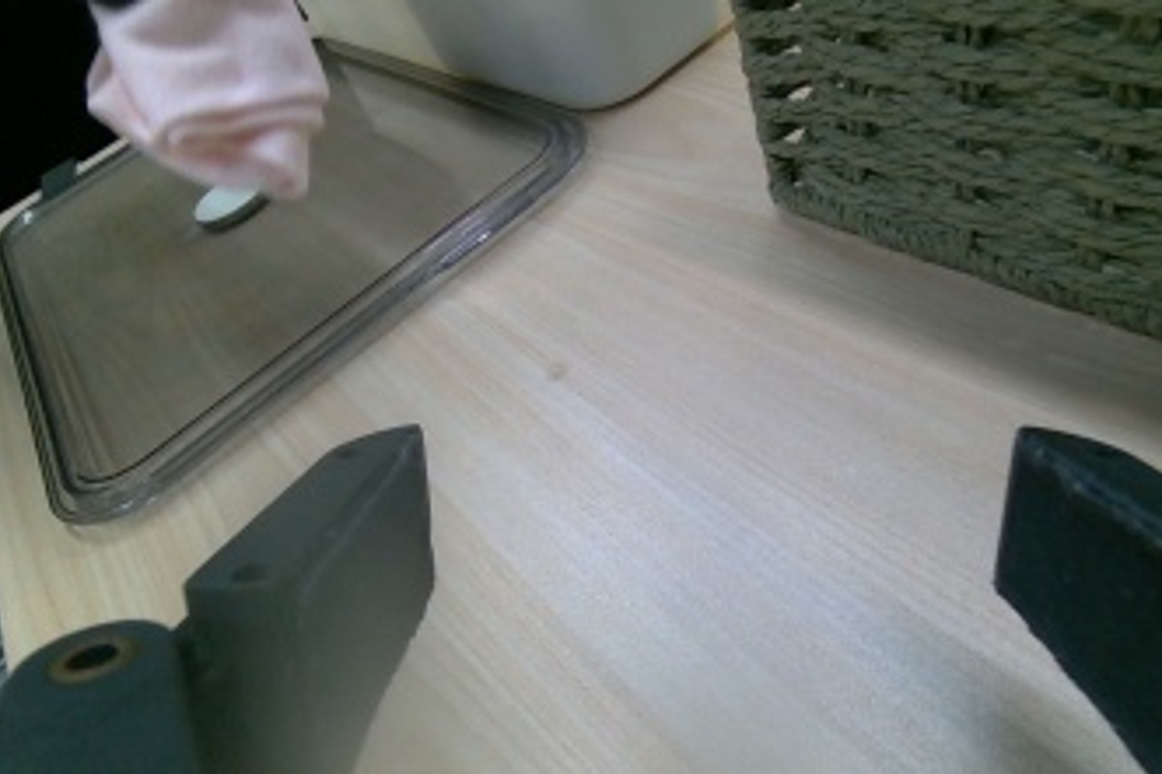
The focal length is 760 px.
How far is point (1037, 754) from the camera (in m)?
0.114
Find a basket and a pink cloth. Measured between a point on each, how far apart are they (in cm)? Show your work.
Basket: at (1118, 152), depth ≈ 13.1 cm
Pink cloth: at (208, 85), depth ≈ 19.1 cm
Offset in the image plane ≈ 19.6 cm
Depth offset = 19.1 − 13.1 = 6.0 cm
Total distance = √(offset in the image plane² + depth offset²) = √(19.6² + 6.0²) = 20.5 cm
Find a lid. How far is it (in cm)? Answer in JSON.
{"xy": [176, 316], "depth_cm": 28.3}
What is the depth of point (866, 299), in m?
0.182
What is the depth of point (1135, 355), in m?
0.150
